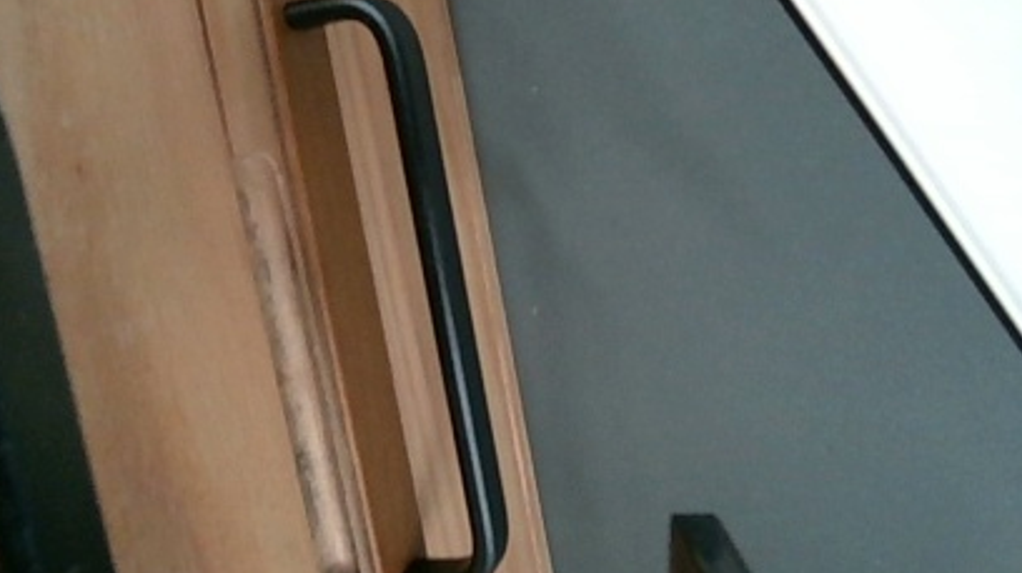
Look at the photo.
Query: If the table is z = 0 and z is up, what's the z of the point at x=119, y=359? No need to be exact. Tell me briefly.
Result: Its height is 22 centimetres.
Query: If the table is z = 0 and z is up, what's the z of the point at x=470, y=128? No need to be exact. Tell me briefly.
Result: It's 0 centimetres up.
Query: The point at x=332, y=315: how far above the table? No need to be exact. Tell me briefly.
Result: It's 14 centimetres up.
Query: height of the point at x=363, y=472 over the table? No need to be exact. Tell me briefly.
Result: It's 14 centimetres up.
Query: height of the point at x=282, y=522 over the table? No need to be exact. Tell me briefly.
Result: It's 18 centimetres up.
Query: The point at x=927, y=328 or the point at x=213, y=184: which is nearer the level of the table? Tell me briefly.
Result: It's the point at x=927, y=328.
